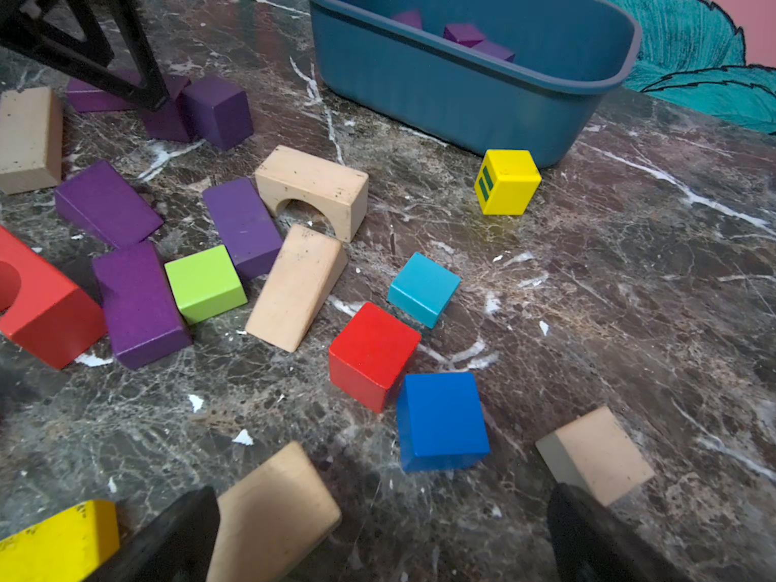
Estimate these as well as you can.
To line up with the yellow cube located at column 509, row 179, the gripper should sidestep right.
Which way the purple brick located at column 146, row 326 moves to reach the yellow cube located at column 509, row 179, left or right in the image: right.
With the blue cube located at column 444, row 441 as the reference, the purple brick located at column 146, row 326 lies to the left in the picture.
versus the blue cube located at column 444, row 441, the yellow cube located at column 509, row 179 in camera depth: farther
The vertical direction in the picture that takes the purple brick located at column 146, row 326 to the blue cube located at column 444, row 441 is down.
Vertical direction of the blue cube located at column 444, row 441 from the yellow cube located at column 509, row 179 in the frame: down
